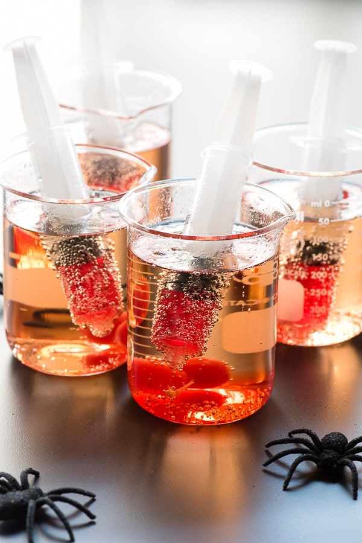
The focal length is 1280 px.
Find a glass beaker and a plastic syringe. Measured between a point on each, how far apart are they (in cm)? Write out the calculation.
Glass beaker: pixel (201, 304), depth ≈ 63.5 cm
Plastic syringe: pixel (209, 218), depth ≈ 65.1 cm
Difference across the image ≈ 4.4 cm
Depth difference = 65.1 − 63.5 = 1.6 cm
Total distance = √(difference across the image² + depth difference²) = √(4.4² + 1.6²) = 4.7 cm
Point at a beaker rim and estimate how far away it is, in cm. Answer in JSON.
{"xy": [230, 237], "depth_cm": 62.1}
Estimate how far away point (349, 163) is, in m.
0.742
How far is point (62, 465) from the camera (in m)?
0.635
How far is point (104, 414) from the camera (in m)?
0.677
